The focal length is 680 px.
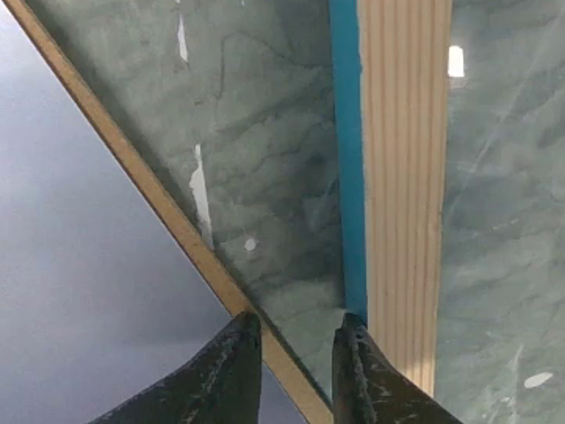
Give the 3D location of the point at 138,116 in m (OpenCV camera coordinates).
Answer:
(-0.026, -0.017, 0.124)

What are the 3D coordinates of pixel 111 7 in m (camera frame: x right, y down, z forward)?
(-0.028, -0.033, 0.113)

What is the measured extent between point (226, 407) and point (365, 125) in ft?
0.193

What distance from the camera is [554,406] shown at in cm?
19.1

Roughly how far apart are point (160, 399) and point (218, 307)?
52 millimetres

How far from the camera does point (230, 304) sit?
0.146 meters

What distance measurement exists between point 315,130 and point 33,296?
64 mm

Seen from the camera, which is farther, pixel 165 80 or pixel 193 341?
pixel 193 341

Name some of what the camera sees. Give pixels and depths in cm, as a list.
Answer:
- brown board [132,161]: 12.5 cm

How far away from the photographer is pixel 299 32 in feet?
0.395

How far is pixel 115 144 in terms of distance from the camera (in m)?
0.123

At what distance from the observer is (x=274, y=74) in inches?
4.88

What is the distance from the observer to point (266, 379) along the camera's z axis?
0.162 metres

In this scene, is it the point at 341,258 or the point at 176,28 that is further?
the point at 341,258

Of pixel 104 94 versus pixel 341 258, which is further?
pixel 341 258

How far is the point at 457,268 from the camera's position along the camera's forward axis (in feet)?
0.513

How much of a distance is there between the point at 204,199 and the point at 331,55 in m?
0.037

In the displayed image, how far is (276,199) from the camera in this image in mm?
138
